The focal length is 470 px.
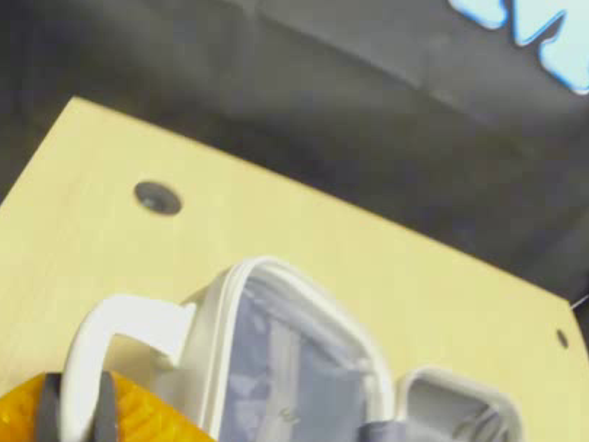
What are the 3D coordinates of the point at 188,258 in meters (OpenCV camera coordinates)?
(-0.127, 0.051, 0.551)

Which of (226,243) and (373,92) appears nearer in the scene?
(226,243)

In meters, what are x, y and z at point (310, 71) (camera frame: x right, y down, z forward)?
(0.048, -0.317, 0.871)

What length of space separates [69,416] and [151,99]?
0.85m

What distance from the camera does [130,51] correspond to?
782 mm

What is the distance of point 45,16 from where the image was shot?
700 mm

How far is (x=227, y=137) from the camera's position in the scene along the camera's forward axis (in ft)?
3.05

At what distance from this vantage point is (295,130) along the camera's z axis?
37.13 inches

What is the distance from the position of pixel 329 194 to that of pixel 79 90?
592 mm

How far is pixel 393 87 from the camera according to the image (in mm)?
915

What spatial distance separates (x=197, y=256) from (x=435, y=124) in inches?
26.15

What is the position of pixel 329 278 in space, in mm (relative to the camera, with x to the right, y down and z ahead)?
(55, 93, 685)

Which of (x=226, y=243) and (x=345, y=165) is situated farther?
(x=345, y=165)

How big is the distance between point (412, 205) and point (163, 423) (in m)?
1.04

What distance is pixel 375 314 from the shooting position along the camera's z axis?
2.270ft

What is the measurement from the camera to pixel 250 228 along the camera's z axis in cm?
66.3

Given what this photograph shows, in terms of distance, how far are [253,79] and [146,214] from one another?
1.431ft

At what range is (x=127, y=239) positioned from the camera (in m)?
0.52

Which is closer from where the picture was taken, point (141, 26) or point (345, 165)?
point (141, 26)

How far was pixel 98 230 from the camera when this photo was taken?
19.71 inches

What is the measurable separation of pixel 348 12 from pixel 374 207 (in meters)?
0.49
